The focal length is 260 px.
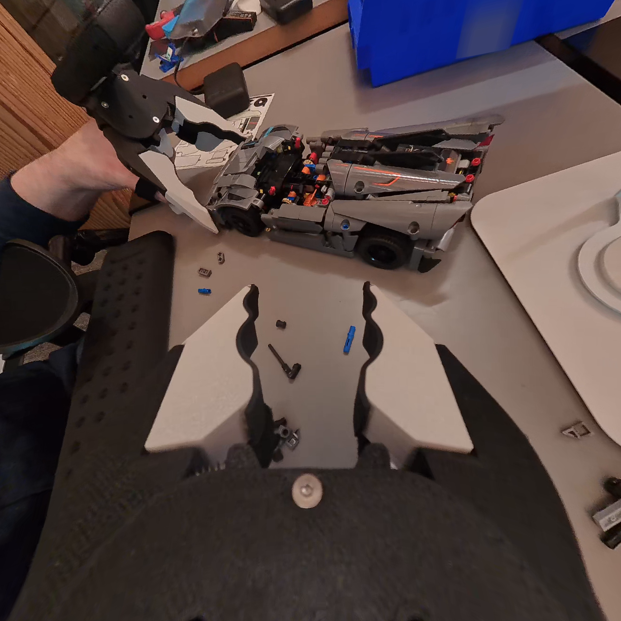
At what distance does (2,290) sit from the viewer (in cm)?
23.3

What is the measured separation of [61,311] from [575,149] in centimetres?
49.9

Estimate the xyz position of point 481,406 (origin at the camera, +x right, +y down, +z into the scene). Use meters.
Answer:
(0.046, 0.026, 0.070)

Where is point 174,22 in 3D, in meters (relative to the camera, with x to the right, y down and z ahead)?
(-0.277, -0.588, 0.531)

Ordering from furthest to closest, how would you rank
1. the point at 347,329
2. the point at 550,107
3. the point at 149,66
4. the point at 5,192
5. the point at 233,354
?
the point at 149,66, the point at 5,192, the point at 550,107, the point at 347,329, the point at 233,354

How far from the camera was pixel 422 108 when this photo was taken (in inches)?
12.77

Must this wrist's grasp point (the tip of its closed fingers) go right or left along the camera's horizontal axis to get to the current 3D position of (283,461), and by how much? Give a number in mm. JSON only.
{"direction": "left", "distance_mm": 22}

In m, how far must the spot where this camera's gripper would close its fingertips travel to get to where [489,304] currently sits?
0.158

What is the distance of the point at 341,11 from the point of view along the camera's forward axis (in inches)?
17.63

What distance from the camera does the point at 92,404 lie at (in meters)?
0.249

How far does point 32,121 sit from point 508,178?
2.292 ft

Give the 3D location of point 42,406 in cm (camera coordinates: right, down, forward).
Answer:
(-28.3, 10.1, 27.5)

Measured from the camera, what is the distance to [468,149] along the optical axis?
202mm

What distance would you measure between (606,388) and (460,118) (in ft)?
0.996

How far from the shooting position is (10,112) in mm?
408

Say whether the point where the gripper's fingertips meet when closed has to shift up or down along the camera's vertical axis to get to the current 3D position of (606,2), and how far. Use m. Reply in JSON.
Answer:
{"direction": "up", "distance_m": 0.328}

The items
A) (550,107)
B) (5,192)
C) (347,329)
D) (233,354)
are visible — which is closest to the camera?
(233,354)

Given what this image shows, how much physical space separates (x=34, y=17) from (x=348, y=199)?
423.4 centimetres

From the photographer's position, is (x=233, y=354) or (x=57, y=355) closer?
(x=233, y=354)

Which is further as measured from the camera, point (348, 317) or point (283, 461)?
point (348, 317)

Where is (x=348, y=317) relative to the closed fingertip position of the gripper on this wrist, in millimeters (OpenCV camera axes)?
(35, 21, 88)

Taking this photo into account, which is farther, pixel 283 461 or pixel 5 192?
pixel 5 192

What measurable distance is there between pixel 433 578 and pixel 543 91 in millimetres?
442

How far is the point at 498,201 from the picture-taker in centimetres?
24.3

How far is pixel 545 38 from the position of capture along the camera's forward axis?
320 millimetres

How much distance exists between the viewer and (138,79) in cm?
26.9

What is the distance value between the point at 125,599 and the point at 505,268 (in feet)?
0.893
